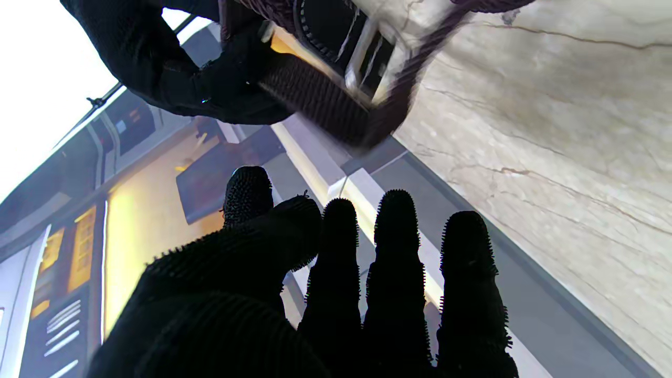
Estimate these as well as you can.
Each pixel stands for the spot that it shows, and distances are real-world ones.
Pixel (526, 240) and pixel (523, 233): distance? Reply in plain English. The distance separating pixel (526, 240) and pixel (523, 233) is roughly 1.1 centimetres.
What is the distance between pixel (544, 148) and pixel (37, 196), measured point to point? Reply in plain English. As the crow flies, pixel (544, 148) to pixel (37, 196) is 124.9 centimetres.
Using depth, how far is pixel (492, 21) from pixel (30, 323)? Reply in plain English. The segment joining pixel (492, 21) and pixel (30, 323) has a length of 91.4 centimetres.
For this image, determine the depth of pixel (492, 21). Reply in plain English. Looking through the camera, pixel (492, 21) is about 17.9 centimetres away.
